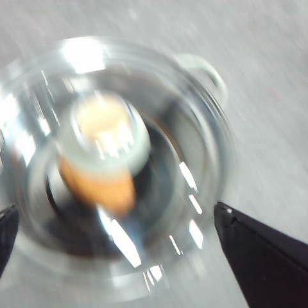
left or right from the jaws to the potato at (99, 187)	left
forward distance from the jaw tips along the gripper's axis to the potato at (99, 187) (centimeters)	13
